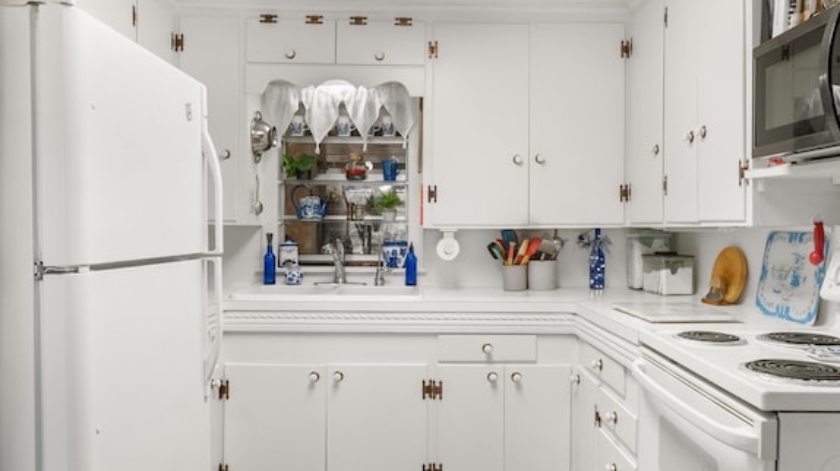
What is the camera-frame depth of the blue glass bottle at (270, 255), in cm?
321.7
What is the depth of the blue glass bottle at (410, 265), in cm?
321.9
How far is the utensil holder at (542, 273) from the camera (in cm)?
315.8
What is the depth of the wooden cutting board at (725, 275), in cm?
257.8
